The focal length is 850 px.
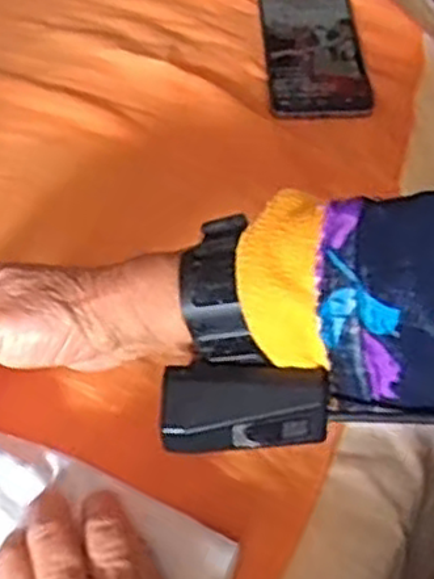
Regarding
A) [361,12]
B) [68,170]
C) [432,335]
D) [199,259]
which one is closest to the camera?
[432,335]

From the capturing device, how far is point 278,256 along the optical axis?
1.175 feet

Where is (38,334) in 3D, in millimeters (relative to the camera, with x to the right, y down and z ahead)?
(-81, 20, 382)

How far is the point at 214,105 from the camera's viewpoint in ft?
2.02

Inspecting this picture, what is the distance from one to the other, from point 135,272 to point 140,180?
0.21 meters

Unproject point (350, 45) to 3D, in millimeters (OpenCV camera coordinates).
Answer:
(108, -197, 682)

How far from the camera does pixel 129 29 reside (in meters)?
0.70

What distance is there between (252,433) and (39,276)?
11.9 cm

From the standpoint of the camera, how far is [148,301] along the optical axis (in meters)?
0.38

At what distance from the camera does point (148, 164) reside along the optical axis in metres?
0.59

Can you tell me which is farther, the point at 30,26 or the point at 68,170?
the point at 30,26

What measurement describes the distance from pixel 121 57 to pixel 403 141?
23.3 centimetres

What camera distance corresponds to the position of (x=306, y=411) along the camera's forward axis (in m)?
0.36

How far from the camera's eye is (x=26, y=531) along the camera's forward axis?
1.248ft

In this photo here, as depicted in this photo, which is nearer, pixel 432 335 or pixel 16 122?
pixel 432 335

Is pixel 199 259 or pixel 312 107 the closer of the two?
pixel 199 259

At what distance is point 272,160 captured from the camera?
1.925 ft

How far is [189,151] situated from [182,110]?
38 millimetres

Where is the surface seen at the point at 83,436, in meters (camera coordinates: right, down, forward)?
(-0.071, 0.078, 0.455)

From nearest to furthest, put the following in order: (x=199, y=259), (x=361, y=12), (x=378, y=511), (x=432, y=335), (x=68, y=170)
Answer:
1. (x=432, y=335)
2. (x=199, y=259)
3. (x=378, y=511)
4. (x=68, y=170)
5. (x=361, y=12)

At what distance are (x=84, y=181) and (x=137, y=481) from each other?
235mm

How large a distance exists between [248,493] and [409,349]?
0.14m

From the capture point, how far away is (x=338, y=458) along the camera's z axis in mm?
457
